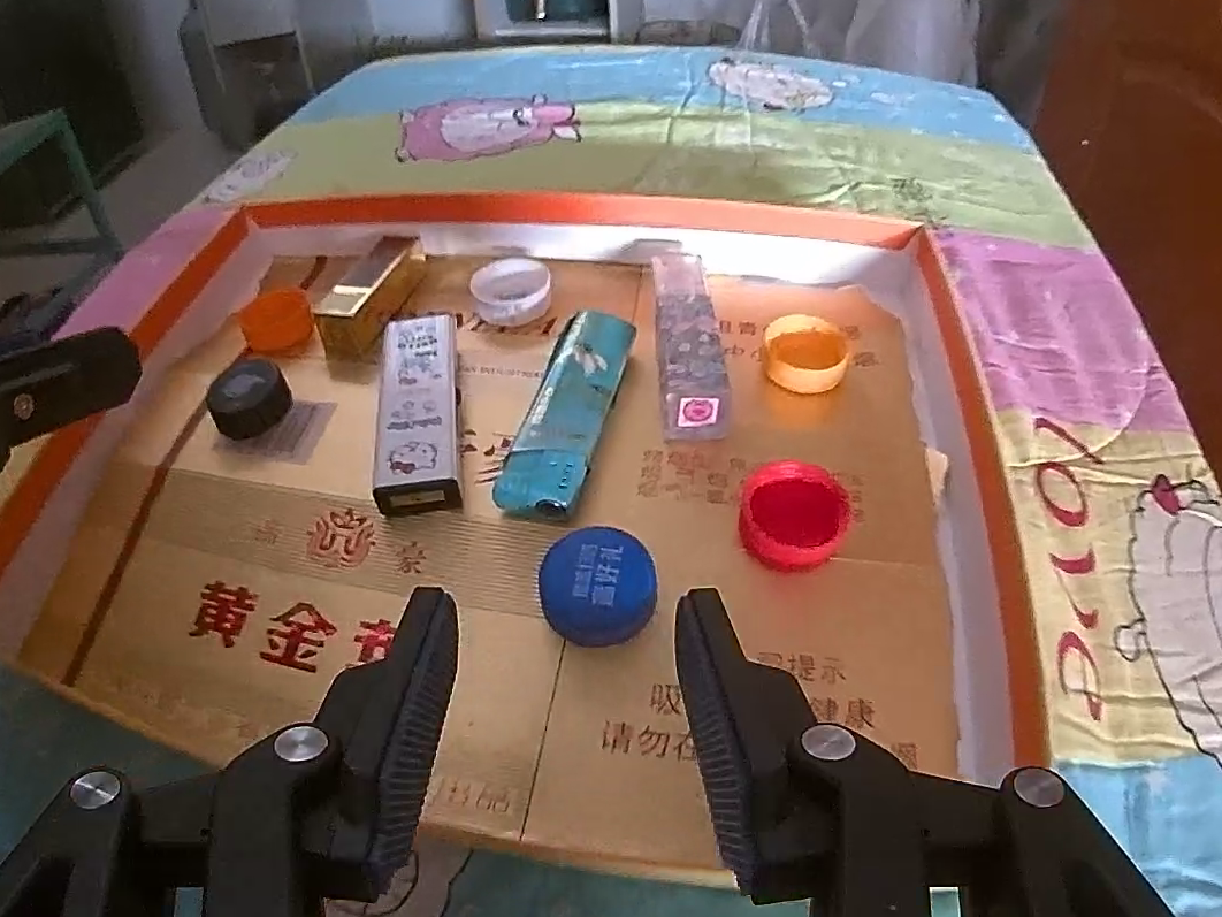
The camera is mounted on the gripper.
What's the grasp width for the teal lighter, in m? Leave out the unit. 0.022
How far into the scene is the teal lighter, counting from the camera, in m? Leave out the unit. 0.197
I'm about to grab the blue cap. How wide is it, in m? Leave out the unit. 0.029
